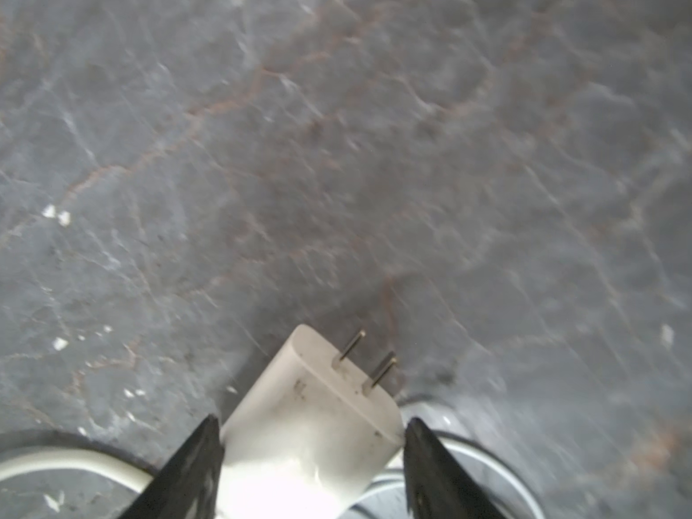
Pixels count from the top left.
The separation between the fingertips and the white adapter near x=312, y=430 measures 9 millimeters.
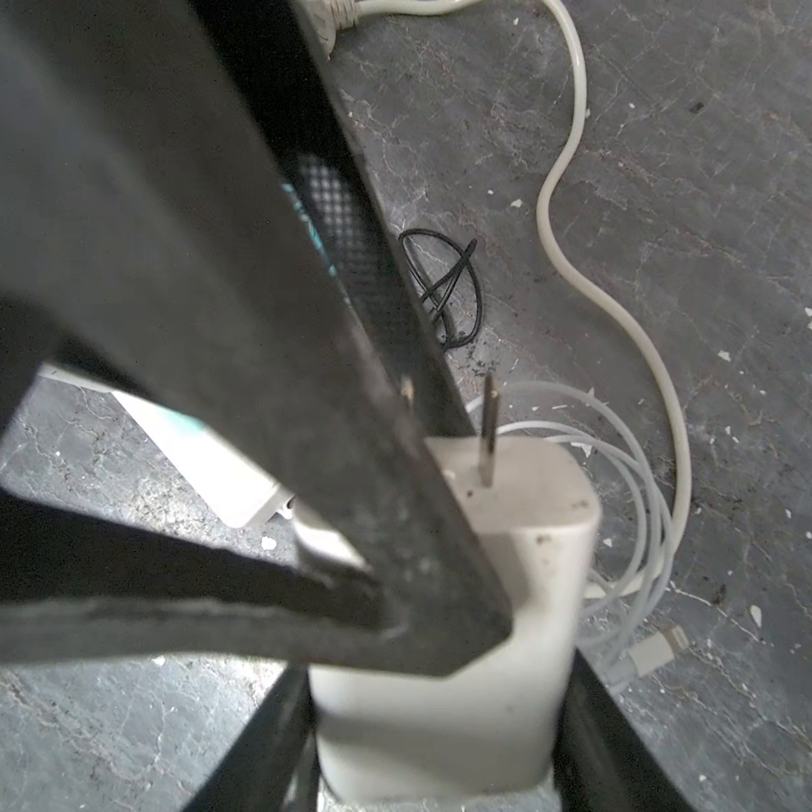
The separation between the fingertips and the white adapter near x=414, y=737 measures 20 millimeters.
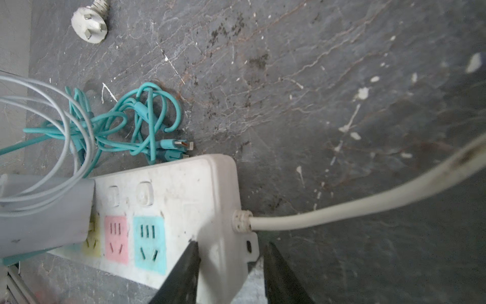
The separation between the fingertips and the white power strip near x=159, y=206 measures 53 millimeters.
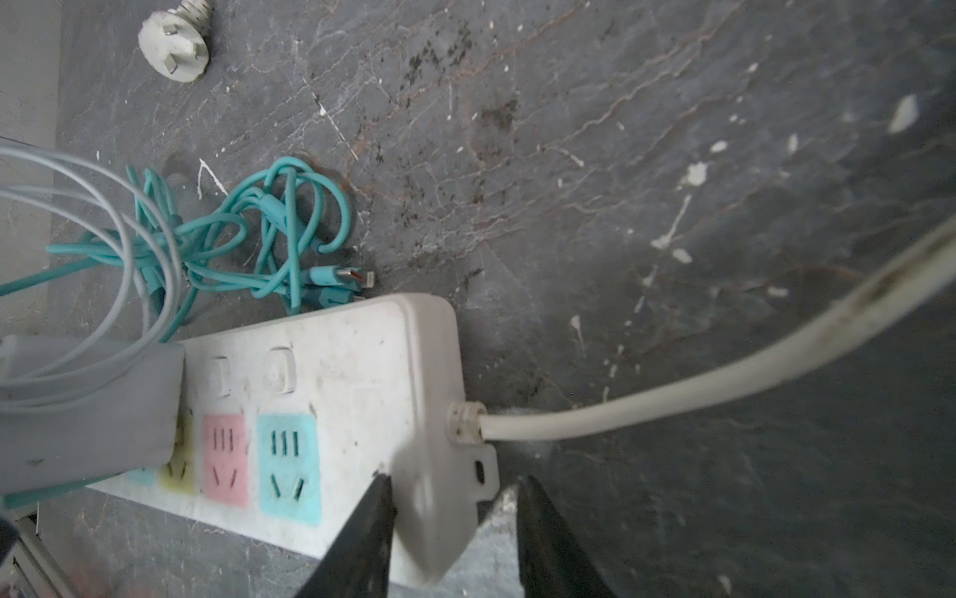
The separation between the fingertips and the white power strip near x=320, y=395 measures 51 millimeters.
